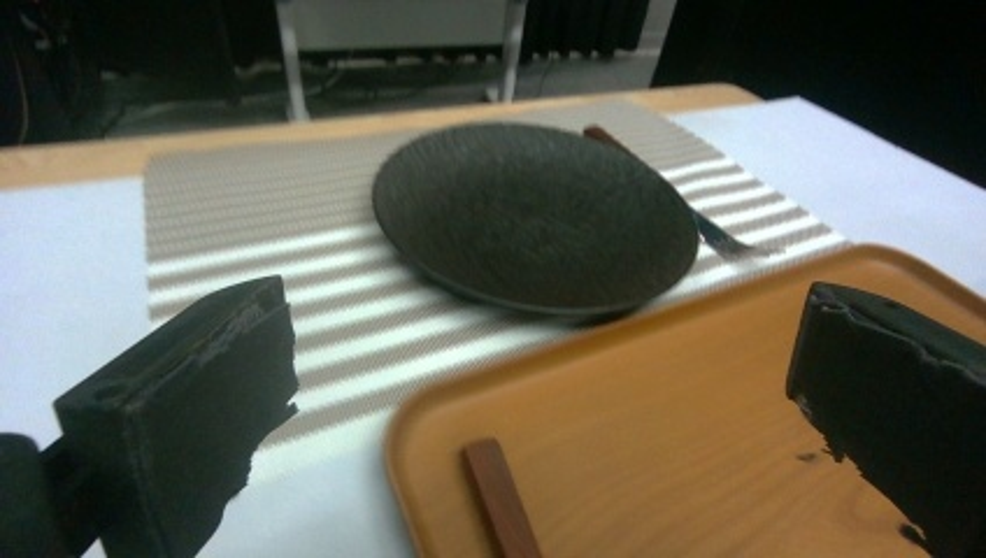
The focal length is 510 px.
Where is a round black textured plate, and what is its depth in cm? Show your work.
Position in the image: (538, 222)
Edges: (373, 191), (696, 245)
Size in the image = sqrt((696 - 373)**2 + (245 - 191)**2) = 327 px
Physical size ~ 20.1 cm
Depth = focal length * physical size / size in the image = 510 * 20.1 / 327 = 31.3 cm
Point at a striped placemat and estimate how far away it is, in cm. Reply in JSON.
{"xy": [259, 210], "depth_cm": 32.2}
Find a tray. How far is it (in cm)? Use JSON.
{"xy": [668, 459], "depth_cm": 22.1}
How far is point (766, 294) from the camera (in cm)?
31.2
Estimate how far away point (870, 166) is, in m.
0.484
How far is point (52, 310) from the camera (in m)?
0.245
